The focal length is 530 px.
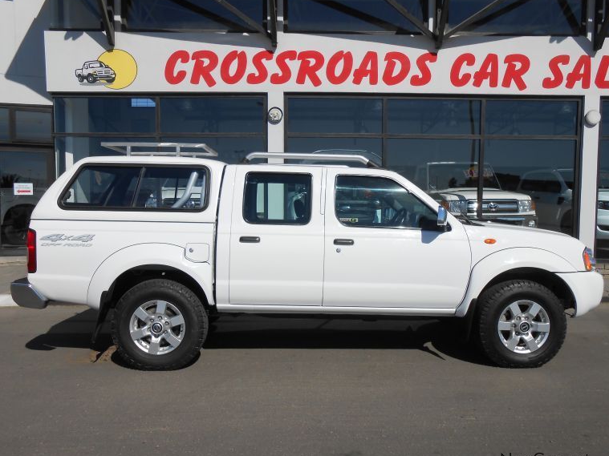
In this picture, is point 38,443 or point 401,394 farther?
point 401,394

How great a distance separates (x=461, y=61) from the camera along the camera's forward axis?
380 inches

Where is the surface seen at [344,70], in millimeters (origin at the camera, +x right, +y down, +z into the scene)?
(733, -2886, 9649)

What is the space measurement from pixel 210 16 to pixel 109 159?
5.91 meters

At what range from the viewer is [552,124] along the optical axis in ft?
32.7

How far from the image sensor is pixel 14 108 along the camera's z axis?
1041 centimetres

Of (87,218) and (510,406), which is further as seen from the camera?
(87,218)

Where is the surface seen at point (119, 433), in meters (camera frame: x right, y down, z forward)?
(-1.25, 1.40, 3.58)

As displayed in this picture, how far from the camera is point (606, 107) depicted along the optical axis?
988 cm

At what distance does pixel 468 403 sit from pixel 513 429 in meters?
0.47

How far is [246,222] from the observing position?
485 centimetres

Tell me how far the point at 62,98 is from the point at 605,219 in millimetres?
10477

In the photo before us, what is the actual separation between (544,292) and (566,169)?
6194 millimetres

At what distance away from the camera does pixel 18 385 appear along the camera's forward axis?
450cm

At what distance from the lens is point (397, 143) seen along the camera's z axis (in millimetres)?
9994

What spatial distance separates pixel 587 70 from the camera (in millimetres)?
9641

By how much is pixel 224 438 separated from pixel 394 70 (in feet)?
25.7

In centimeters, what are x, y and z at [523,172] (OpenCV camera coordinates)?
(419, -106, 1009)

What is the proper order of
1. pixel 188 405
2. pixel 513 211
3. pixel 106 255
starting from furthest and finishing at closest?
1. pixel 513 211
2. pixel 106 255
3. pixel 188 405

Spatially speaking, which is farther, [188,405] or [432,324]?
[432,324]

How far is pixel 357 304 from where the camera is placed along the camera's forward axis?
192 inches

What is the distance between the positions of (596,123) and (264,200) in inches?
299

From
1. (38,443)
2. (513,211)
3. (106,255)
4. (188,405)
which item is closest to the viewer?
(38,443)
